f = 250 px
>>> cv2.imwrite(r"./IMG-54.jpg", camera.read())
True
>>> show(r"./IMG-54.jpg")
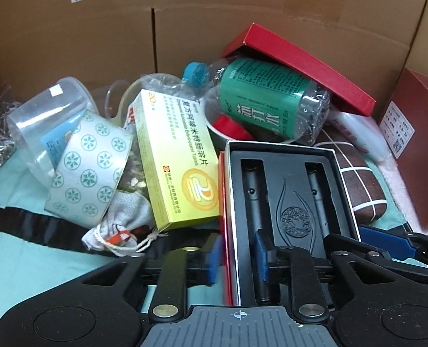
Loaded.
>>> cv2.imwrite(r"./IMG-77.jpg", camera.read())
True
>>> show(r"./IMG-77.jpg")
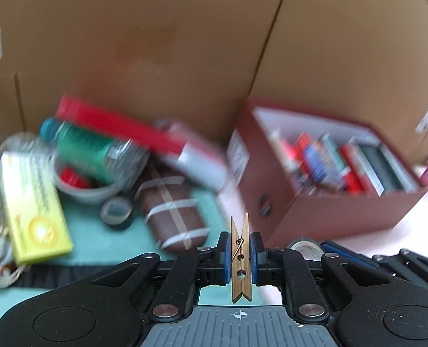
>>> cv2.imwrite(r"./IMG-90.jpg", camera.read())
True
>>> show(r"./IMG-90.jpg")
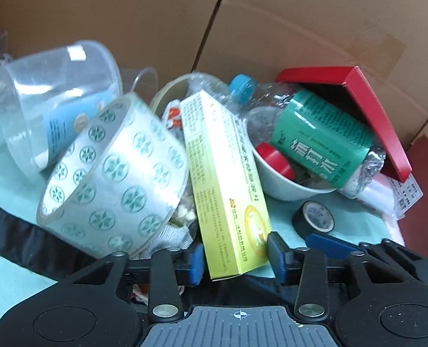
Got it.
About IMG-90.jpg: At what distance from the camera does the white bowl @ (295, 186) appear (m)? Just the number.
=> 0.200
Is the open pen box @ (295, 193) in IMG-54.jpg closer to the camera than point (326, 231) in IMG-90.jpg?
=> yep
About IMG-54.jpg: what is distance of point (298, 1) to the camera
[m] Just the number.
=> 0.214
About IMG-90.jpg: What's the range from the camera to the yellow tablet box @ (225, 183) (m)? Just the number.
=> 0.146
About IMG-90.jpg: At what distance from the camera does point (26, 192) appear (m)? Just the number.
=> 0.152
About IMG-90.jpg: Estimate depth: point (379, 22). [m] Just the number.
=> 0.184
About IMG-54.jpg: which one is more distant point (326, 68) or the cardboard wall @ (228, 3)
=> cardboard wall @ (228, 3)
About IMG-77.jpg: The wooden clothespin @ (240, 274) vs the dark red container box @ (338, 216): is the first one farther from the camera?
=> nope
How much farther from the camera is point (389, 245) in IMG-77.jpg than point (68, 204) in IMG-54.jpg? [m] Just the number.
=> 0.169
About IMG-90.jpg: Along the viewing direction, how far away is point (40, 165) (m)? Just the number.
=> 0.145
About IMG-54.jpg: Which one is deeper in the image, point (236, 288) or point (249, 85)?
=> point (249, 85)
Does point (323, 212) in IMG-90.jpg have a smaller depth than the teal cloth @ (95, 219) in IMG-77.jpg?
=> yep
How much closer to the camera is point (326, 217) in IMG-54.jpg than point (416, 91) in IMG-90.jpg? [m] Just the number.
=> 0.067
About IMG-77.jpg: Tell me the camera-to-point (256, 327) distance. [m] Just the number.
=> 0.053
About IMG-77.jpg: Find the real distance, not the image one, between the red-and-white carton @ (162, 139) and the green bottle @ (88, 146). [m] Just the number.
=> 0.078
